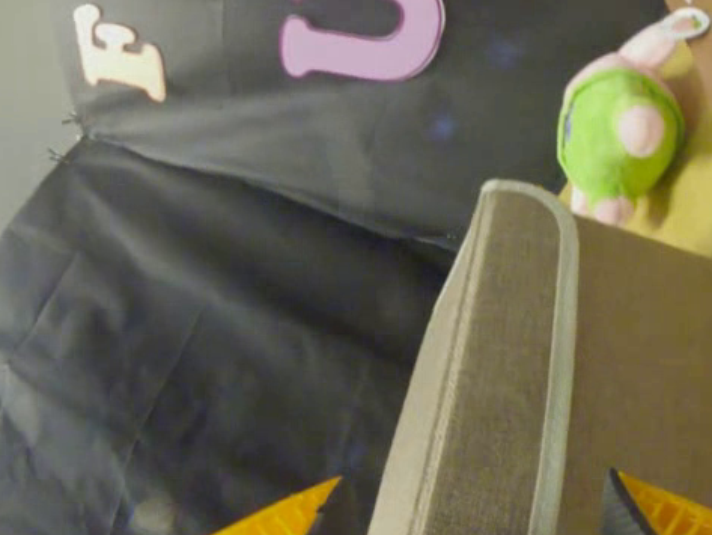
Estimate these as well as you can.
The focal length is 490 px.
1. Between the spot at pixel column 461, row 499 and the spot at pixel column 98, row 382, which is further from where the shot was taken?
The spot at pixel column 98, row 382
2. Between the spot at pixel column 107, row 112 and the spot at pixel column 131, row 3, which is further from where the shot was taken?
The spot at pixel column 107, row 112
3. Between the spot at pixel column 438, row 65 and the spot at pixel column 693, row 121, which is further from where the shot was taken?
The spot at pixel column 438, row 65
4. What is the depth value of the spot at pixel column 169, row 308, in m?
0.994 m
